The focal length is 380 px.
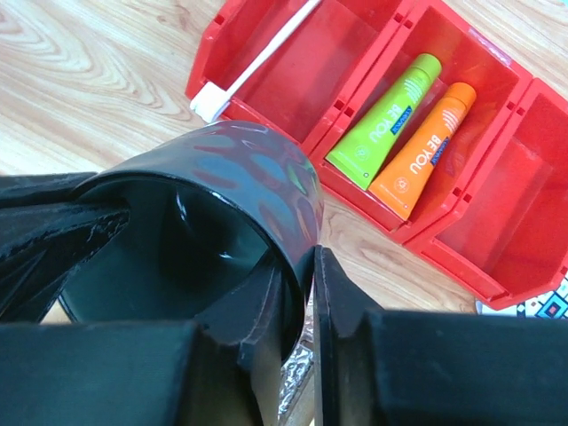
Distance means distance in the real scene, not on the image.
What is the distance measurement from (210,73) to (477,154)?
23.7 centimetres

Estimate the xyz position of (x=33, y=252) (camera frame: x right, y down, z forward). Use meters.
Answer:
(-0.068, 0.011, 0.105)

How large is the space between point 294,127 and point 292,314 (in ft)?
0.913

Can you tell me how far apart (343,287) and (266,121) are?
25.3cm

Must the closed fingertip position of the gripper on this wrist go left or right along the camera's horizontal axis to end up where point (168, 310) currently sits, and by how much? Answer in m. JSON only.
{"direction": "left", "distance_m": 0.050}

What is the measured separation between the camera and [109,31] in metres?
0.357

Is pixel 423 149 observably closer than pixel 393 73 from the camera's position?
Yes

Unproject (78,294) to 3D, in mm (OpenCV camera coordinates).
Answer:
(-77, 30, 144)

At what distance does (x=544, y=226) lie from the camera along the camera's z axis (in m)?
0.363

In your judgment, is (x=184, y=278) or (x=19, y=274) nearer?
(x=19, y=274)

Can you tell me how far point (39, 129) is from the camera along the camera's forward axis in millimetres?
352

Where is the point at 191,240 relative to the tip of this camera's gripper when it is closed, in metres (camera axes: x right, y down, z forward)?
(-0.045, -0.003, 0.039)

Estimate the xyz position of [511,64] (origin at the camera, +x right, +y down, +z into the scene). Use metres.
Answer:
(0.194, -0.127, 0.314)

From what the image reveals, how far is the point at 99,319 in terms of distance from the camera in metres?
0.149

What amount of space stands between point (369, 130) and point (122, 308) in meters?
0.257

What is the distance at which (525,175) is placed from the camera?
15.66 inches

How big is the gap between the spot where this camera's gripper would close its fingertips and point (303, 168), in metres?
0.042

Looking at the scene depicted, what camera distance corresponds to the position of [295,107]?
14.71 inches

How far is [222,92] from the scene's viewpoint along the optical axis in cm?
31.2

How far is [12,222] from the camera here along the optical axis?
9.5 cm

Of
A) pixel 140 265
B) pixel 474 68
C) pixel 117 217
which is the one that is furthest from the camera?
pixel 474 68

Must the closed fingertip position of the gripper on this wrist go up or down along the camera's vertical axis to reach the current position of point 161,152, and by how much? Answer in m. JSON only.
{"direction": "up", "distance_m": 0.038}

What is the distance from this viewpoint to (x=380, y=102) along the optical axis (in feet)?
1.140

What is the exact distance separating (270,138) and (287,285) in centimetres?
7.2

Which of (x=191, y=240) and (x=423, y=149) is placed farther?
(x=423, y=149)

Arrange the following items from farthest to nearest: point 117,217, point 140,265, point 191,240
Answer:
point 191,240 > point 140,265 > point 117,217

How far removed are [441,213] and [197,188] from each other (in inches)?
10.13
